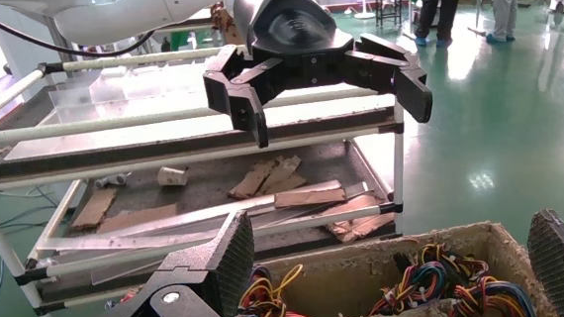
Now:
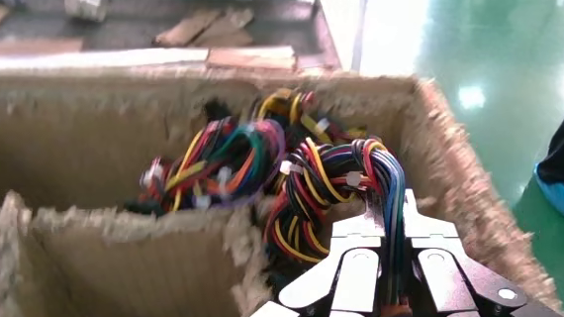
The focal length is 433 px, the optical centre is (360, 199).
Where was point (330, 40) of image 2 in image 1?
[367, 168]
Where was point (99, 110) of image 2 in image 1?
[341, 267]
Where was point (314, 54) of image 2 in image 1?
[356, 183]
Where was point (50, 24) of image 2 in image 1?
[148, 195]
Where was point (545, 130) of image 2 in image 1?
[561, 207]
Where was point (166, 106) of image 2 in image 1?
[372, 259]
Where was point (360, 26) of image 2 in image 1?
[399, 160]
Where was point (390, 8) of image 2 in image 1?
hidden
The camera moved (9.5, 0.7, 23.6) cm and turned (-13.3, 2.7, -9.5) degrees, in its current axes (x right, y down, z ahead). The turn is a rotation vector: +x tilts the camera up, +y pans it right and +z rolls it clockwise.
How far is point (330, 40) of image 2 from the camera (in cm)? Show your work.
Match in image 1: (367, 168)
Lens distortion: small
Corrected for the turn = (367, 168) rotated by (13.3, -2.7, 9.5) degrees = (360, 64)
Parallax in x = 360 − 330 = 30 px
Pixels from centre = 360 − 360 = 0 px
Depth = (focal length × move right − pixels from centre × move ahead) / parallax = (433 × 9.5 − 0 × 23.6) / 30 = (4113.5 − 0) / 30 = 4113.5 / 30 = 137.1 cm
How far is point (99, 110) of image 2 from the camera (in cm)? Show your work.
Match in image 1: (341, 267)
Lens distortion: small
Corrected for the turn = (341, 267) rotated by (13.3, -2.7, 9.5) degrees = (318, 161)
Parallax in x = 318 − 99 = 219 px
Pixels from centre = 318 − 360 = -42 px
Depth = (focal length × move right − pixels from centre × move ahead) / parallax = (433 × 9.5 − (-42) × 23.6) / 219 = (4113.5 − (-991.2)) / 219 = 5104.7 / 219 = 23.3 cm
